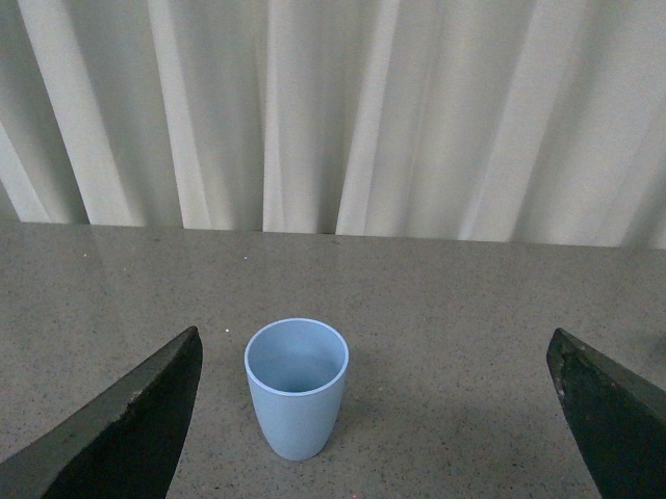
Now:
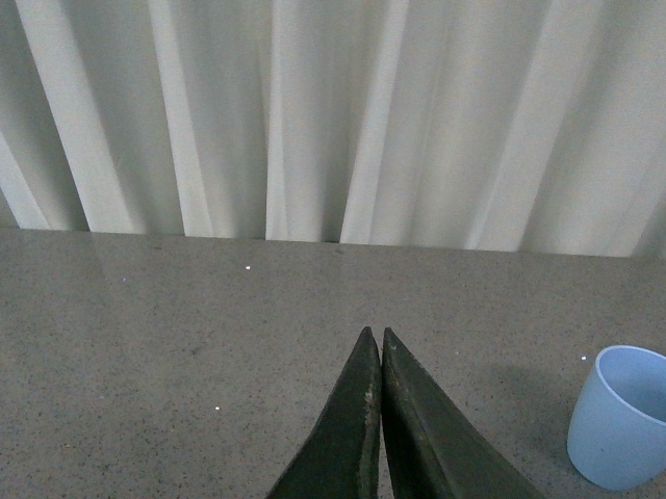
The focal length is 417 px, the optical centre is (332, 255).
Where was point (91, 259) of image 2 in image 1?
[91, 251]
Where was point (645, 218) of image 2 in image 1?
[633, 209]
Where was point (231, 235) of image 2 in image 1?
[229, 227]
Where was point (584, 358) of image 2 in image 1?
hidden
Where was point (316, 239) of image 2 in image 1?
[312, 231]
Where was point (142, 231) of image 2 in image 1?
[141, 223]
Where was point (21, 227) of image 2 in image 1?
[22, 220]
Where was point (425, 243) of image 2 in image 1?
[418, 235]
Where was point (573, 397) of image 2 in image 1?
hidden
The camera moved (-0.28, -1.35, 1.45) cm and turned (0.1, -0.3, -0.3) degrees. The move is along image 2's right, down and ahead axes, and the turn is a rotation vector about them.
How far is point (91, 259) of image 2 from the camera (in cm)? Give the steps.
Same point in image 1: (91, 251)
Lens distortion: small
Corrected for the turn = (91, 251) rotated by (-0.1, 0.3, 0.3) degrees = (94, 250)
Parallax in y = 250 − 259 = -9 px, too small to triangulate
Depth by eye ≈ 60.2 cm
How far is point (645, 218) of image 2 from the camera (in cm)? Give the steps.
Same point in image 1: (633, 209)
Lens distortion: small
Corrected for the turn = (633, 209) rotated by (-0.1, 0.3, 0.3) degrees = (637, 211)
Parallax in x = 637 − 645 = -8 px, too small to triangulate
Depth by eye ≈ 63.3 cm
